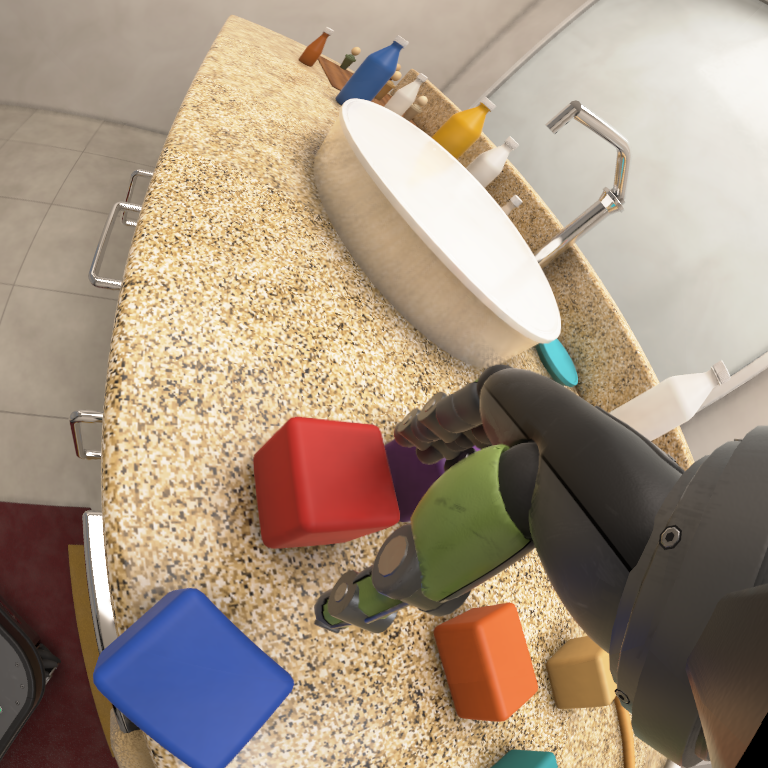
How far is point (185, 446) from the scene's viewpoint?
0.655ft

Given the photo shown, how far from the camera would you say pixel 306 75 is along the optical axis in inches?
29.31

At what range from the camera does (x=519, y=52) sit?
55.33 inches

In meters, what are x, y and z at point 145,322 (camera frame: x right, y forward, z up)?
(-0.157, 0.218, 0.040)

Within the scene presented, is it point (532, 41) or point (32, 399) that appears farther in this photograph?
point (532, 41)

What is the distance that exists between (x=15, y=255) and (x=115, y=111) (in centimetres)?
116.2

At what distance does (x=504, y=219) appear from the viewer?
0.618 meters

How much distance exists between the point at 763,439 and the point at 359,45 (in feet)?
7.597

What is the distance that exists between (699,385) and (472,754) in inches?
19.49

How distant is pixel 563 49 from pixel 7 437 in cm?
250.6

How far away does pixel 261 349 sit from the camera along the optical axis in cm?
27.0

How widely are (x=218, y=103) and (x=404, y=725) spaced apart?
715 millimetres

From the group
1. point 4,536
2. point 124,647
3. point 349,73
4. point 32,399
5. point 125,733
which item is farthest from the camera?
point 349,73

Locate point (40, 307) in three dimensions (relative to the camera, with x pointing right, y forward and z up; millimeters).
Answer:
(-1093, 865, 243)

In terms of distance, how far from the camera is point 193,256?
0.269 meters

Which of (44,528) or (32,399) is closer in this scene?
(44,528)

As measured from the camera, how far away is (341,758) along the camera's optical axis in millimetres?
147

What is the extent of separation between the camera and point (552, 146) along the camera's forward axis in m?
1.232

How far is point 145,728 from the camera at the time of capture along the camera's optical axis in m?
0.075

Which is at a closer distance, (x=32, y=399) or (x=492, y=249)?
(x=492, y=249)

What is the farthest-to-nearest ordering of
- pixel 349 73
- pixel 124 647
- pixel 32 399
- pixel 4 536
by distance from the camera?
pixel 349 73
pixel 32 399
pixel 4 536
pixel 124 647

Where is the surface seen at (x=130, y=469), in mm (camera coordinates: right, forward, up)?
(-136, 172, -46)

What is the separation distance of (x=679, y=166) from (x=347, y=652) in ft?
4.819
